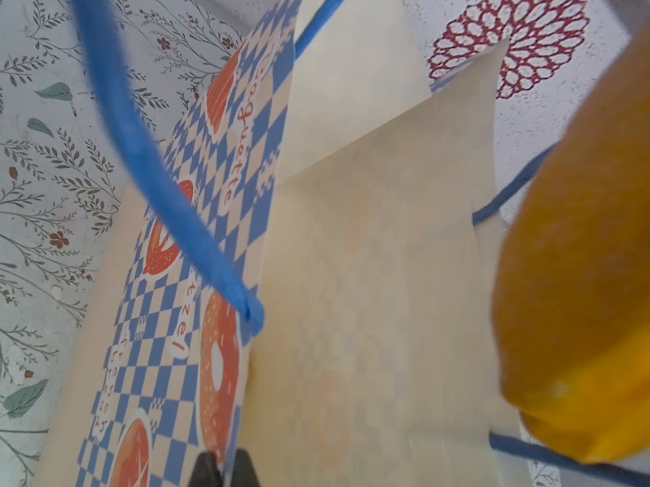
How much distance separates the camera from the point at 237,28, in centimeters? Format: JSON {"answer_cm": 49.9}
Less than 13cm from the camera: is that where the point at 8,272 is? Format: JSON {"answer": false}
the depth at the point at 47,271, in centimeters? Format: JSON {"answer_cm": 26.8}
What's the depth to the point at 523,130, in centimeters? Format: JSON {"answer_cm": 71.8}
Depth-wise, which is further back, the point at 8,66 or the point at 571,72? Format: JSON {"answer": "point at 571,72"}
please estimate depth for the point at 26,480
Measure in centimeters. Format: JSON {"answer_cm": 22.6}
